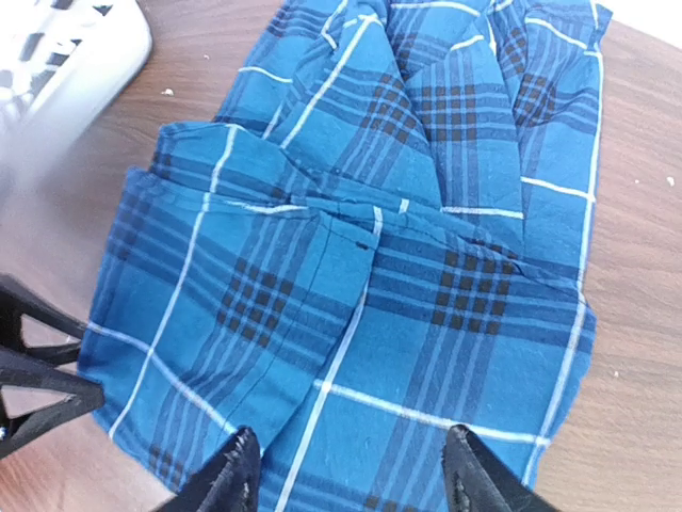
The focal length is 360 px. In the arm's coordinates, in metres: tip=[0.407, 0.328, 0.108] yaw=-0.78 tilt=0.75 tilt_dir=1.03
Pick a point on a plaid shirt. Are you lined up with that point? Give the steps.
Plaid shirt: at (344, 266)
Spot straight below the gripper: (382, 416)
Offset right in the picture ≈ -0.015 m
Offset up in the picture ≈ 0.071 m
Picture right, in the arm's axes = (cos(yaw), sin(yaw)) = (cos(-0.78), sin(-0.78)) = (0.711, -0.703)
Picture up, in the arm's axes = (-sin(yaw), cos(yaw)) = (0.703, 0.711)
Move = offset right × picture right + offset up × picture up = -0.015 × (0.711, -0.703) + 0.071 × (0.703, 0.711) = (0.039, 0.061) m
Goal = tip + move = (0.407, 0.328) + (0.039, 0.061) = (0.446, 0.389) m
Distance to move = √(0.039² + 0.061²) = 0.072 m
Lined up (within 0.02 m)? 0.072 ≥ 0.02, so no
